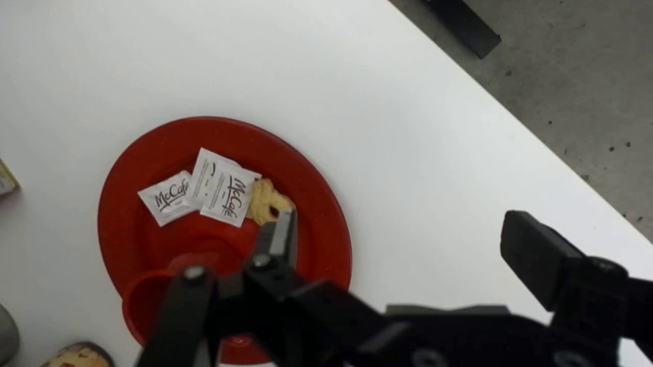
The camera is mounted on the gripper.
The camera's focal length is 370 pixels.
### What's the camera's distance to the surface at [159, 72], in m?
0.362 metres

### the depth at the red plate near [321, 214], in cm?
35.2 centimetres

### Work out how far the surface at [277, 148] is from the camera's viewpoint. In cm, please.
34.4 centimetres

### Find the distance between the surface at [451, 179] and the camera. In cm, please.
33.2 centimetres

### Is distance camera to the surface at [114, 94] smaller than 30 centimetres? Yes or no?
no

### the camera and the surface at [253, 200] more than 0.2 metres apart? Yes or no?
yes

